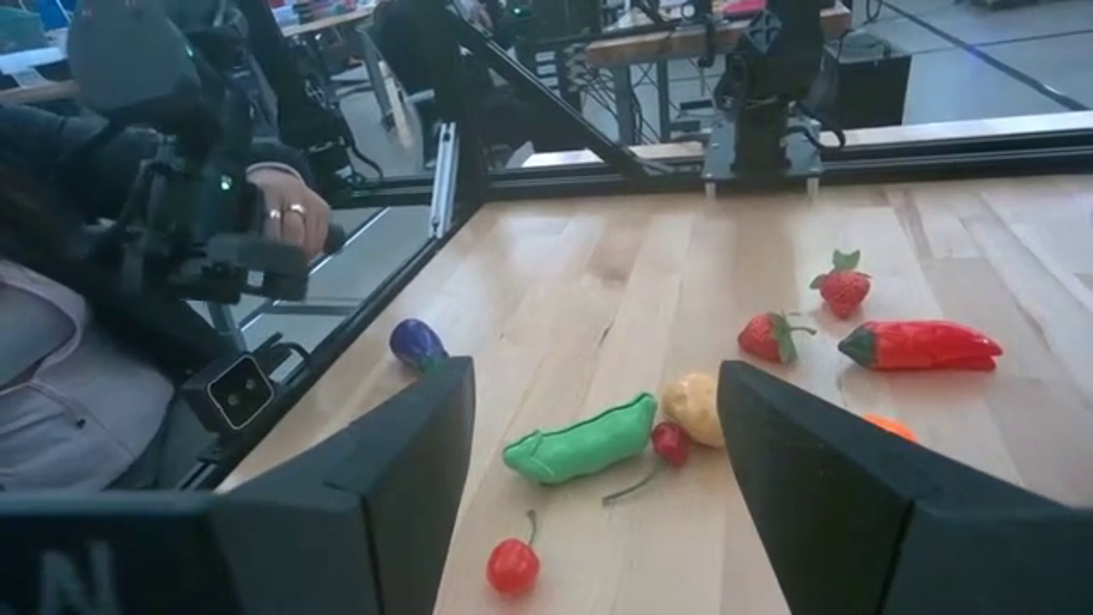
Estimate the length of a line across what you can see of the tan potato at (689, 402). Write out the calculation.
Physical size ≈ 3.9 cm
Edge pixels: (686, 376), (695, 442)
Size in the image = √((695 − 686)² + (442 − 376)²) = 67 px
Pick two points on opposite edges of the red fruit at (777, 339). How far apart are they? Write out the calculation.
Physical size ≈ 3.5 cm
Edge pixels: (747, 324), (795, 348)
Size in the image = √((795 − 747)² + (348 − 324)²) = 54 px
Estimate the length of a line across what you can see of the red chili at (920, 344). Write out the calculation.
Physical size ≈ 2.9 cm
Edge pixels: (920, 322), (920, 368)
Size in the image = 368 − 322 = 46 px
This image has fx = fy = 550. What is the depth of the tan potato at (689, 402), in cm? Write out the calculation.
Depth = focal length × physical size / size in the image = 550 × 3.9 / 67 = 32.0 cm
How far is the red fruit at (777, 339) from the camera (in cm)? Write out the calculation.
Depth = focal length × physical size / size in the image = 550 × 3.5 / 54 = 35.6 cm
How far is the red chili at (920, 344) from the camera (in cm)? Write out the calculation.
Depth = focal length × physical size / size in the image = 550 × 2.9 / 46 = 34.7 cm
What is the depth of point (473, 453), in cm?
36.0
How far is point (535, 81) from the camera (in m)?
0.656
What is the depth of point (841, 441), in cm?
7.1
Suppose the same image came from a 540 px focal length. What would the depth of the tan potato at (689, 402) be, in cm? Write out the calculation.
Depth = focal length × physical size / size in the image = 540 × 3.9 / 67 = 31.4 cm
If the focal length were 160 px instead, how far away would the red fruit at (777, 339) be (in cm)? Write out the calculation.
Depth = focal length × physical size / size in the image = 160 × 3.5 / 54 = 10.4 cm
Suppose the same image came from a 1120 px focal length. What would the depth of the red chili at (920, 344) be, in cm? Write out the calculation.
Depth = focal length × physical size / size in the image = 1120 × 2.9 / 46 = 70.6 cm
